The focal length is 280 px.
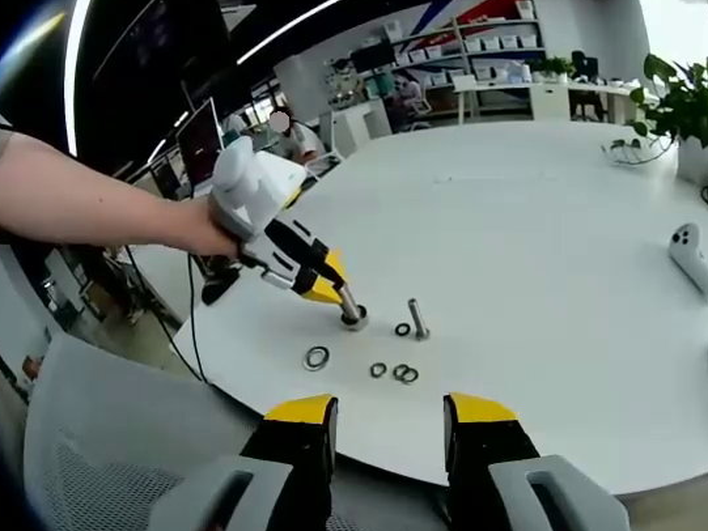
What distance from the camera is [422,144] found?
92.2cm

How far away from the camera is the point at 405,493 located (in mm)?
180

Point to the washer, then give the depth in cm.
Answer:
(403,330), 32.5 cm

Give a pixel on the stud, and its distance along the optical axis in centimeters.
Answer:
(352,313), 34.4 centimeters

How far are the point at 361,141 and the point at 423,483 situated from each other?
417.3cm

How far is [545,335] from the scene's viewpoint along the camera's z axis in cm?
24.0

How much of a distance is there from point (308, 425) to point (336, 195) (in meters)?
0.74

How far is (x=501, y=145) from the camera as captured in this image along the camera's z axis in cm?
69.3

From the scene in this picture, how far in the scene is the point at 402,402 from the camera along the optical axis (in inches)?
9.97

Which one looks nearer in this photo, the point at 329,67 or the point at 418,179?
the point at 418,179

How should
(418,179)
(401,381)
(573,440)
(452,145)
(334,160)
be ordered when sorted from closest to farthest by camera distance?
(573,440) → (401,381) → (418,179) → (452,145) → (334,160)

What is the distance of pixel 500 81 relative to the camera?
2.35 m

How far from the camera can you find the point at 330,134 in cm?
236.7

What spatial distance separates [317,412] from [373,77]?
487.0 cm

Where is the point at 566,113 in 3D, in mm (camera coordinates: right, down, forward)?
(2092, -1599, 1877)

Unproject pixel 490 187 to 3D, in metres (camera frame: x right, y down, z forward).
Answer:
(0.282, -0.167, 0.517)

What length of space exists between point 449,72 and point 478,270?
584.7cm

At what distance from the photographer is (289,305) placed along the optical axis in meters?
0.45

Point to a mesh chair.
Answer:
[135, 485]

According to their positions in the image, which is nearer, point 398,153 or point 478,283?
point 478,283
